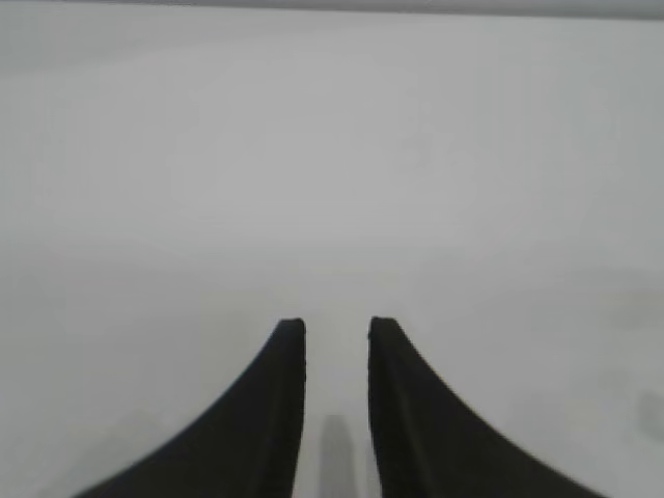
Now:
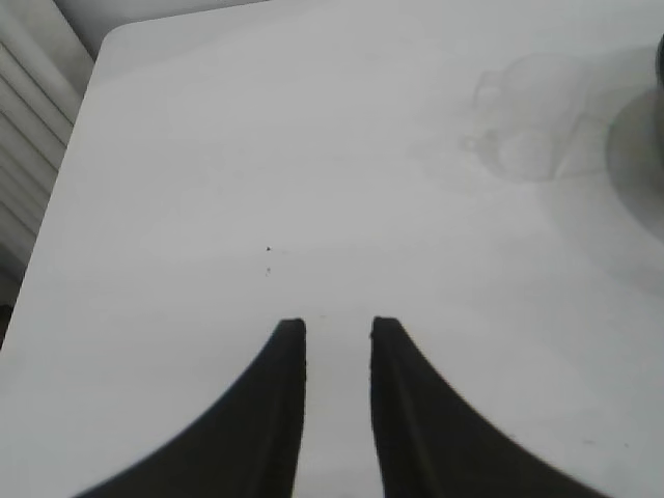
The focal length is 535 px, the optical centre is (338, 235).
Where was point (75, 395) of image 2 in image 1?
out of view
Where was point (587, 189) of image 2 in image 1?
out of view
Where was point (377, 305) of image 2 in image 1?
out of view
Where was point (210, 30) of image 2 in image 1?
[131, 60]
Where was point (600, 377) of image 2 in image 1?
out of view
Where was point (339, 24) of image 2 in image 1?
[368, 91]
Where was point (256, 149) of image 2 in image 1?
[139, 333]
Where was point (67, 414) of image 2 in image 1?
out of view
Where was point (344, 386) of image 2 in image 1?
out of view
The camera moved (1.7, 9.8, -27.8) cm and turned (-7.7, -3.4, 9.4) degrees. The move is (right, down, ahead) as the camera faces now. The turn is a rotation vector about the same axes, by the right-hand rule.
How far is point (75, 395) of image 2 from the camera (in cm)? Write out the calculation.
Match in image 1: out of view, so can't triangulate
Depth by eye ≈ 38.2 cm
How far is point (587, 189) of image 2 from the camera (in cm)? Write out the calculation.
Match in image 1: out of view, so can't triangulate
Depth by eye ≈ 41.9 cm
